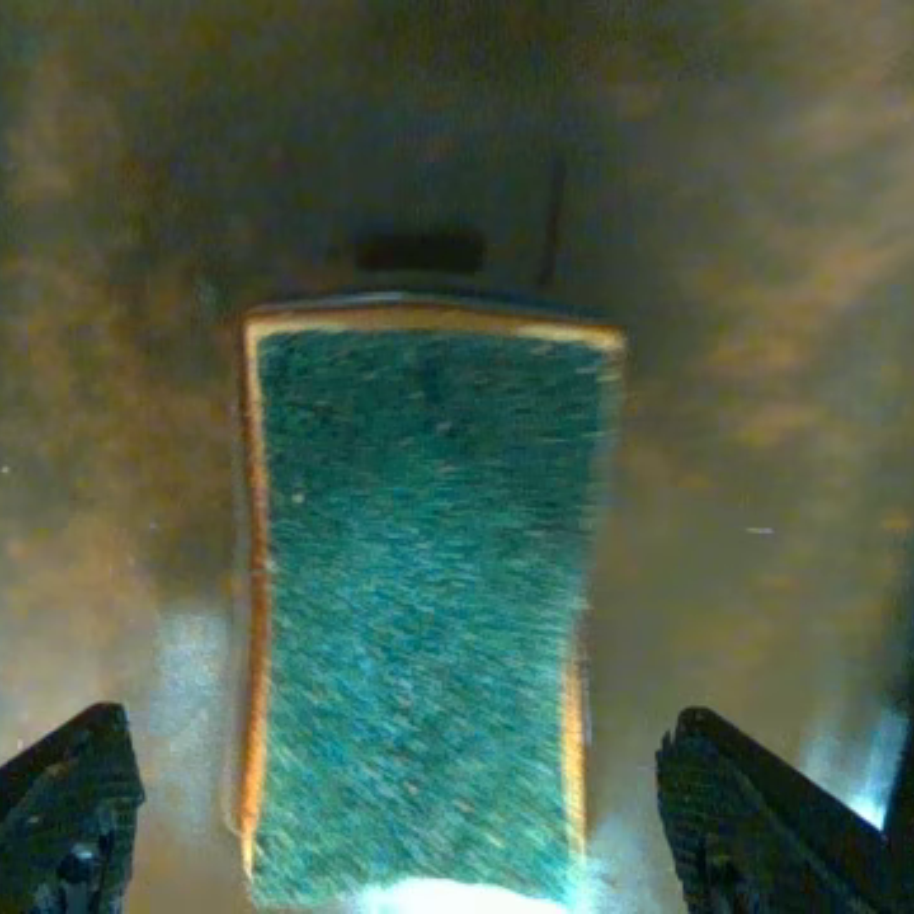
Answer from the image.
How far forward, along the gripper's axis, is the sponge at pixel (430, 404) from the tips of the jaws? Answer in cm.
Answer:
3.2 cm
